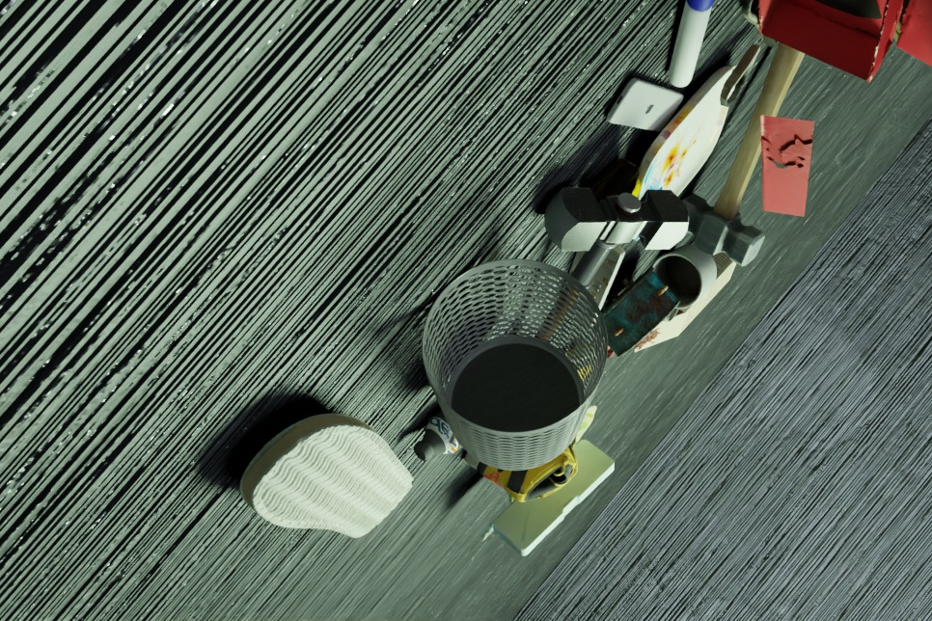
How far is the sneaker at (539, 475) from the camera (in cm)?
119.5
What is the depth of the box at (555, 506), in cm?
129.4
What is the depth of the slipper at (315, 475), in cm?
76.5
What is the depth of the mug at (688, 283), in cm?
131.8
